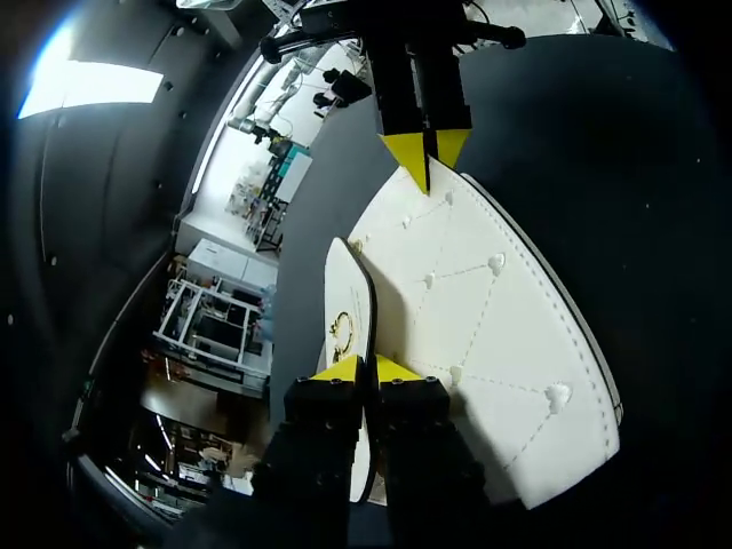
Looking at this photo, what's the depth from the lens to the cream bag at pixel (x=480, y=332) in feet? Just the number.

0.3

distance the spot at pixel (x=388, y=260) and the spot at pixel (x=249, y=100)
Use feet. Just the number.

5.0

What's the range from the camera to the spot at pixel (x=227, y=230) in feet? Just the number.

16.4

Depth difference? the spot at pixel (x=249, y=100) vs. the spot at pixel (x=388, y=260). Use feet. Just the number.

3.0

